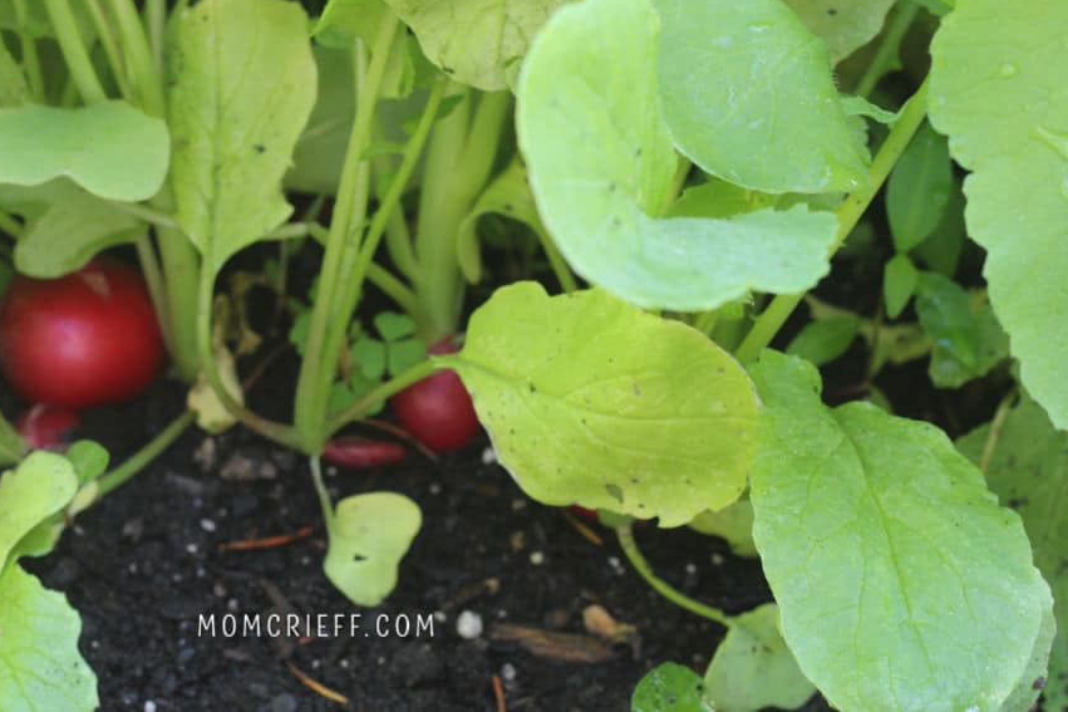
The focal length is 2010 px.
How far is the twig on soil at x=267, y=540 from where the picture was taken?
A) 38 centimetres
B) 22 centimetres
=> A
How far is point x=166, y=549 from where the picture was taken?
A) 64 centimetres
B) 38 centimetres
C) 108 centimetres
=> B
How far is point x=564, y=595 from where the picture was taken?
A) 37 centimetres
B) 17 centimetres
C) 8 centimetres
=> A
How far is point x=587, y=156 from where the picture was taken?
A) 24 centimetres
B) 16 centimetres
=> A
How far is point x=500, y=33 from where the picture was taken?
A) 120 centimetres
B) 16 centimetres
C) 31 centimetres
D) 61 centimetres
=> C
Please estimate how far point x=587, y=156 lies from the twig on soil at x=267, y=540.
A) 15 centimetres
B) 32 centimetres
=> A
